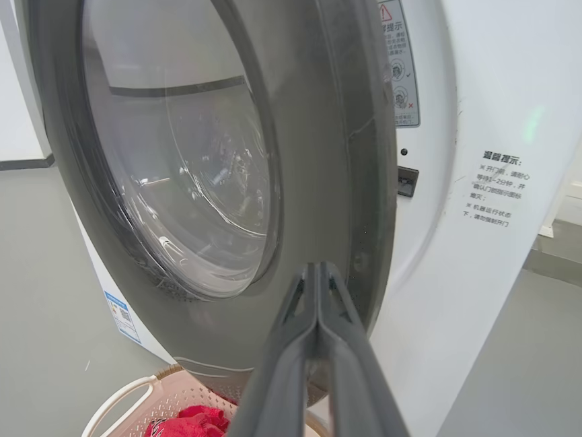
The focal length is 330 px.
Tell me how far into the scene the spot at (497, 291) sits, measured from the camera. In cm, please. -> 23.6
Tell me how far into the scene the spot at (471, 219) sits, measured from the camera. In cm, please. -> 23.0
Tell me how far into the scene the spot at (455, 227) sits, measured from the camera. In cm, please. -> 24.1
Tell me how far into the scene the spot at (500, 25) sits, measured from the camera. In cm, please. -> 18.3
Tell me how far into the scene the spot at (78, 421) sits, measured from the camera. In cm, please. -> 55.6
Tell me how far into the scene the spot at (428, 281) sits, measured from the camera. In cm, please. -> 27.0
